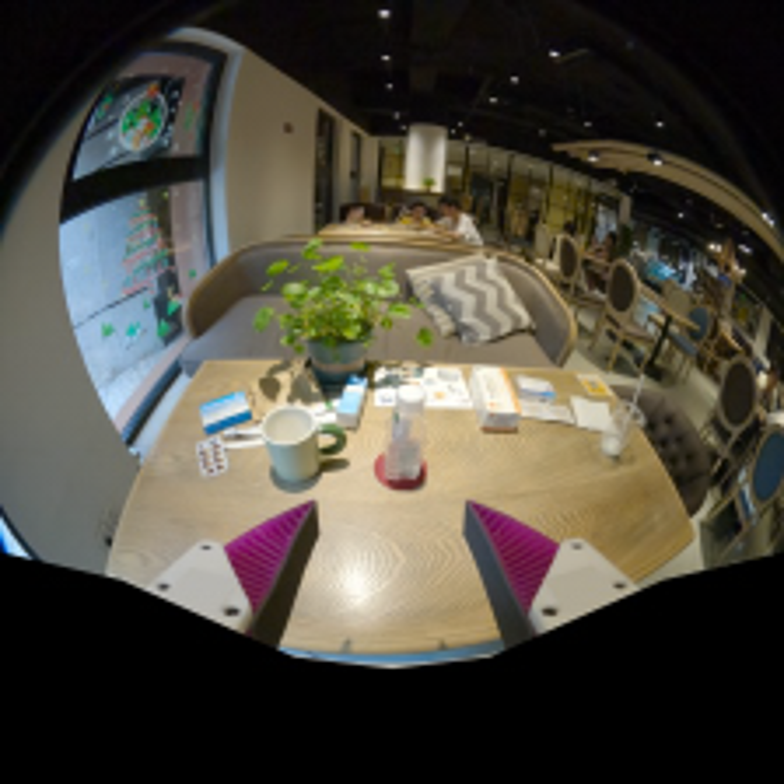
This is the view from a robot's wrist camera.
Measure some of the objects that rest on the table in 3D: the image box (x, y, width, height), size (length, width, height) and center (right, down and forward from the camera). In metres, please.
white mug: [259, 406, 87, 77]; [0.123, 0.089, 0.095]; [-0.139, 0.084, 0.466] m

